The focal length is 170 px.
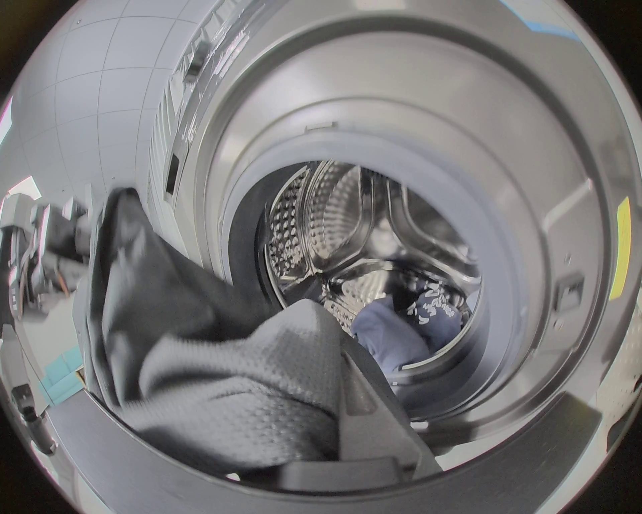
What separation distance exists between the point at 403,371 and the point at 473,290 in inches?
10.26

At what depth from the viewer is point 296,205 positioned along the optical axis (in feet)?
1.605

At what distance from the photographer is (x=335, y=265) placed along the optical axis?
0.509 m

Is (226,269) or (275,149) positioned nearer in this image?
(275,149)

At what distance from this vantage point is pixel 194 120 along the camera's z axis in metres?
0.151

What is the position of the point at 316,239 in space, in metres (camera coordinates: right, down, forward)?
(-0.014, -0.050, 0.532)

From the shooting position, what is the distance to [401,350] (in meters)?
0.228

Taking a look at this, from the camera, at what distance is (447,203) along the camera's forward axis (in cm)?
7.3

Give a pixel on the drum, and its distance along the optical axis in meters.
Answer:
(347,221), 0.432 meters

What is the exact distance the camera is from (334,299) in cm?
55.6

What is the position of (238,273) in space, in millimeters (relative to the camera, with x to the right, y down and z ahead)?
(-123, 26, 242)

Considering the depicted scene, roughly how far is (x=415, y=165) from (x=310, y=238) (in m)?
0.474

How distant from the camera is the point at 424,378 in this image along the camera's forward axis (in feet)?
0.566

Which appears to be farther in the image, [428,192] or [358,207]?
[358,207]

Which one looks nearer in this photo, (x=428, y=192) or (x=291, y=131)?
(x=428, y=192)

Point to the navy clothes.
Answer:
(394, 338)

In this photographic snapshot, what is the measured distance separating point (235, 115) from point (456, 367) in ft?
1.108

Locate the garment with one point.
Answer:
[234, 395]

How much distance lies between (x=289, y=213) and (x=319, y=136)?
400 mm

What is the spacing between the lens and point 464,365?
12.3cm
